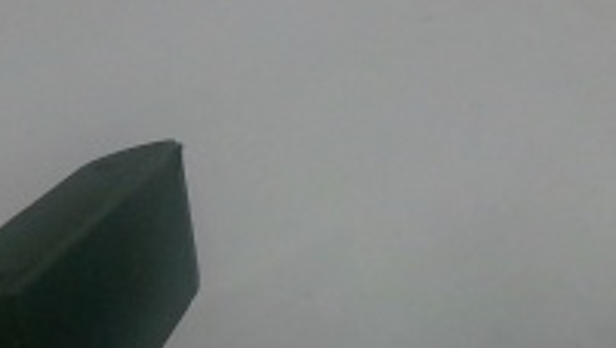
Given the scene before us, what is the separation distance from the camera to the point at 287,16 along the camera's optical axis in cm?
23.7

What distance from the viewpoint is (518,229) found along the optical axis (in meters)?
0.152

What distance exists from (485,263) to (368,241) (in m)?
0.028

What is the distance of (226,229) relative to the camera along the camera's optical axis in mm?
166

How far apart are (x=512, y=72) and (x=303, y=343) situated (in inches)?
4.29

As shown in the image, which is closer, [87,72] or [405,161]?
[405,161]

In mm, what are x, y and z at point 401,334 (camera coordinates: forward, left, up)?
(136, -19, -33)

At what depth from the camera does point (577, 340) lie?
0.129 meters

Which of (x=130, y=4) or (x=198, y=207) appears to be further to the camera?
(x=130, y=4)

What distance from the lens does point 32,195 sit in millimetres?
184

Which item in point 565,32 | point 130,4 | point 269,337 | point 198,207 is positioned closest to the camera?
point 269,337

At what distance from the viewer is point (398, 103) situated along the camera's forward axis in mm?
194

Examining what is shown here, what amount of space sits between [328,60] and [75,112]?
7.5 centimetres

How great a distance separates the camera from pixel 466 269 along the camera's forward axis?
5.75 inches

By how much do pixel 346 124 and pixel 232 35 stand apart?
0.206 ft

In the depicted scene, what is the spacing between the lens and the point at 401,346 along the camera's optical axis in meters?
0.134

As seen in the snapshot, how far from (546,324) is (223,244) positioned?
0.249 ft

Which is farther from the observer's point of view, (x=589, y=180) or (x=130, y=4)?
(x=130, y=4)

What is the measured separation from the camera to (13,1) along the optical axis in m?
0.263

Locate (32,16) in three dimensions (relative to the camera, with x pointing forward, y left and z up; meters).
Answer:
(0.253, 0.092, 0.054)

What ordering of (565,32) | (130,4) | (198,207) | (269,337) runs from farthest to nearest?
(130,4), (565,32), (198,207), (269,337)

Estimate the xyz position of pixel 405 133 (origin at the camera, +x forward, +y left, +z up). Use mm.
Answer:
(184, -27, 11)

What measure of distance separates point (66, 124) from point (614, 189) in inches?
5.98
